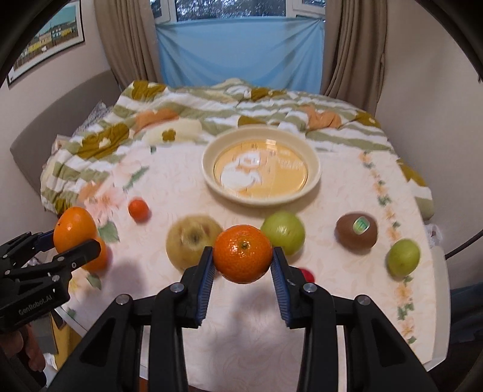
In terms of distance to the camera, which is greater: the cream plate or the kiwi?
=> The cream plate.
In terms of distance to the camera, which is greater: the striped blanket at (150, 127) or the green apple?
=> The striped blanket.
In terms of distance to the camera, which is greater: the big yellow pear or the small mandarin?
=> The big yellow pear.
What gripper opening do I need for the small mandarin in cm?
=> 3.6 centimetres.
